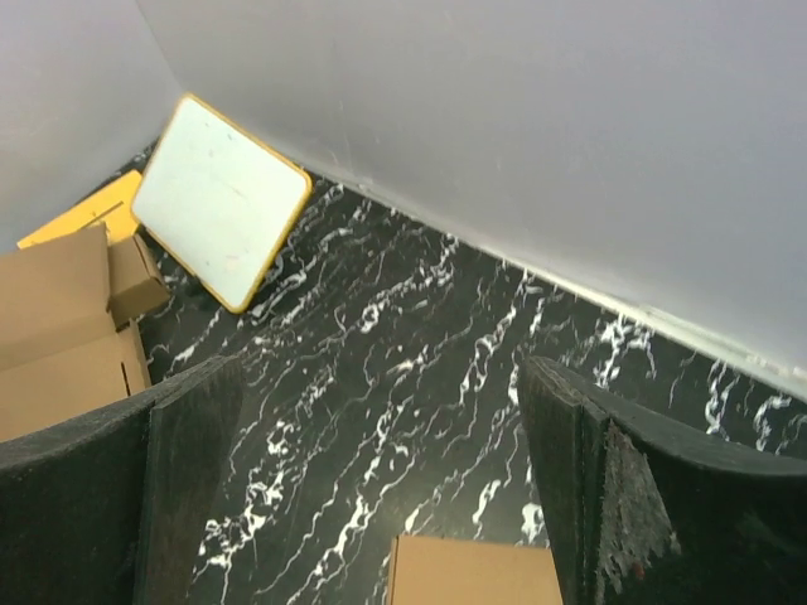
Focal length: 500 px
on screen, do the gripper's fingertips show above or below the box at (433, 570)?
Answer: above
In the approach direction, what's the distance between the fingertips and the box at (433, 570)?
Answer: 0.8 inches
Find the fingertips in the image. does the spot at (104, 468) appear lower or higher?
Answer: lower
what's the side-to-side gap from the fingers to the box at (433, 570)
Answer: 1.4 inches to the right
